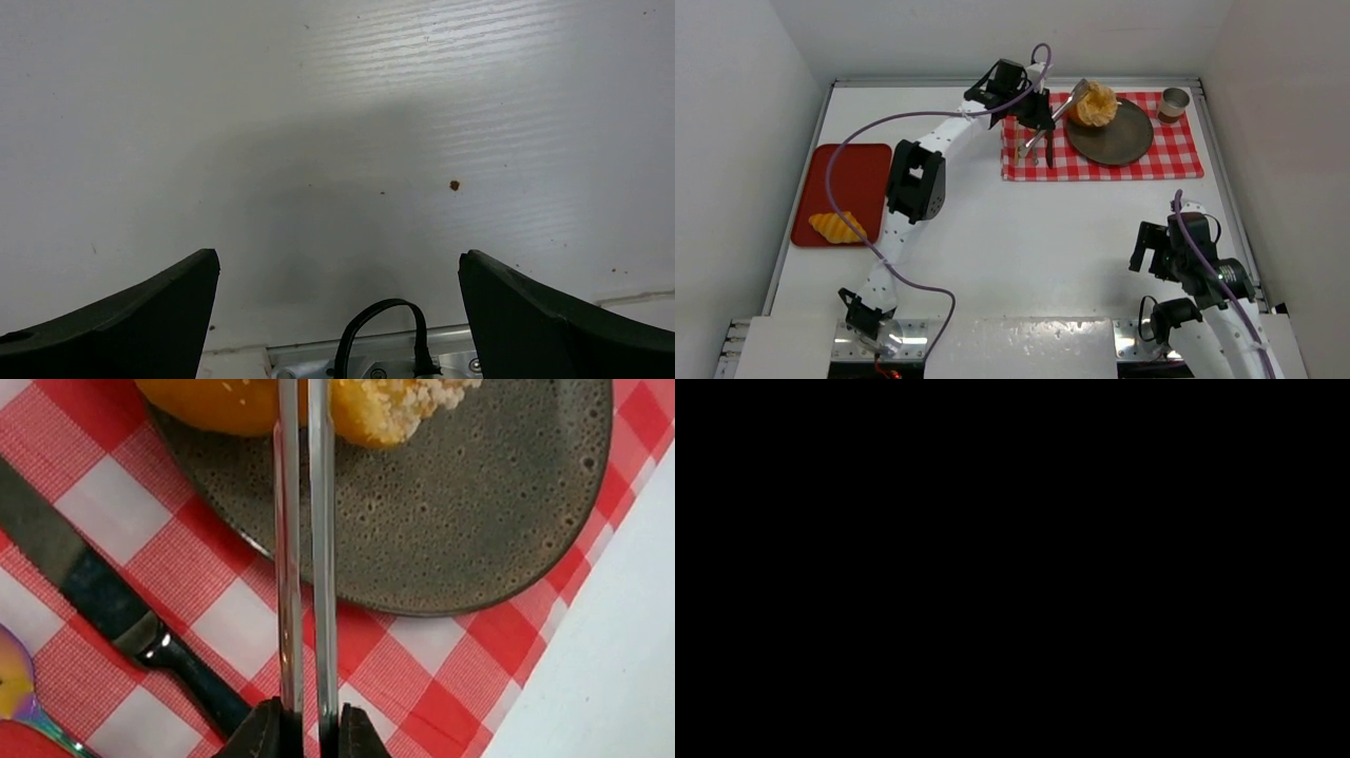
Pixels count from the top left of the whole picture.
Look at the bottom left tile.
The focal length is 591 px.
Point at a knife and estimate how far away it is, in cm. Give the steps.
Location: (51, 555)
Edge pixels: (51, 581), (89, 544)
Span in the image = sqrt((89 - 51)**2 + (581 - 544)**2) = 53 px
Physical span ~ 1.8 cm
Depth = focal length * physical span / span in the image = 591 * 1.8 / 53 = 20.1 cm
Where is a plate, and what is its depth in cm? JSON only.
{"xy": [487, 480], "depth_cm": 28.6}
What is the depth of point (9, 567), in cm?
20.1
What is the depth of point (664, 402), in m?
0.35
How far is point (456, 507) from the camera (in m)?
0.28
